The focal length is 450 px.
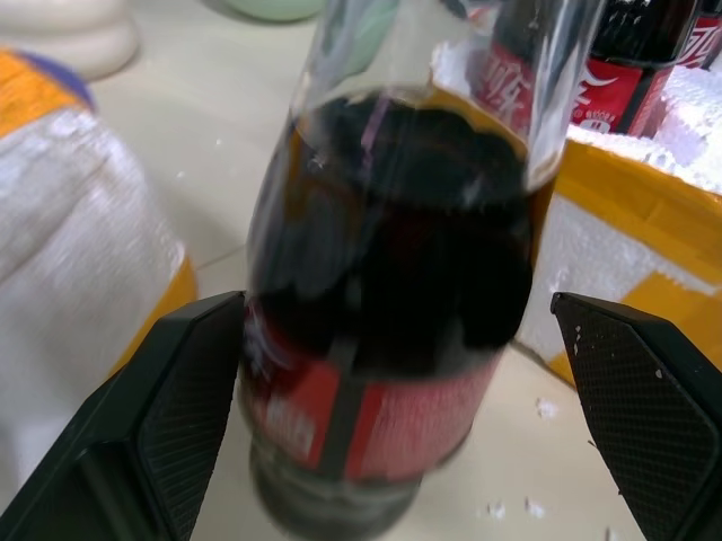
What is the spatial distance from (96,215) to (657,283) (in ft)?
0.54

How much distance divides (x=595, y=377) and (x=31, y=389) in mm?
126

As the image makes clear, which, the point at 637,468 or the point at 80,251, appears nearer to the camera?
the point at 637,468

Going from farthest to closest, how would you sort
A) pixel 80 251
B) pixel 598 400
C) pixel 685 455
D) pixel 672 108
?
pixel 672 108 → pixel 80 251 → pixel 598 400 → pixel 685 455

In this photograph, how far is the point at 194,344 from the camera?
2.84 inches

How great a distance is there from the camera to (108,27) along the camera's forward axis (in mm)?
293

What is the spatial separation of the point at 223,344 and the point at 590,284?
12.3 centimetres

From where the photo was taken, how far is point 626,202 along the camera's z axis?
0.13 m

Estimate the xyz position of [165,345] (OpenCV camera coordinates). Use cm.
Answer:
(-3.0, 1.1, 6.9)

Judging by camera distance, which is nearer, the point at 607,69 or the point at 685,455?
the point at 685,455

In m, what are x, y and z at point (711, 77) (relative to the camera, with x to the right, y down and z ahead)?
(0.151, -0.085, 0.189)

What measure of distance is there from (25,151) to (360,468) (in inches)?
4.17

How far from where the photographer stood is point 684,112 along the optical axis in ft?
0.54

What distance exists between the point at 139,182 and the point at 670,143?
0.590 feet

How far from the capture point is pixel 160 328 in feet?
0.24

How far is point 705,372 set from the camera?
6.5cm

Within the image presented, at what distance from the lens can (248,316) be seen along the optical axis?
8.9 cm

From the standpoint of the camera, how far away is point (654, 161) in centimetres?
12.6

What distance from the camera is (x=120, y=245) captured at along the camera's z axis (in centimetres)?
12.7

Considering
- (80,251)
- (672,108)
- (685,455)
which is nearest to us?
(685,455)

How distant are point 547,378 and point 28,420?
17.4 cm

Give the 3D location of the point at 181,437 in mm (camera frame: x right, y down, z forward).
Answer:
(-27, 25, 67)

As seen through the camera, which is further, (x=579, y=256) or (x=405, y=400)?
(x=579, y=256)
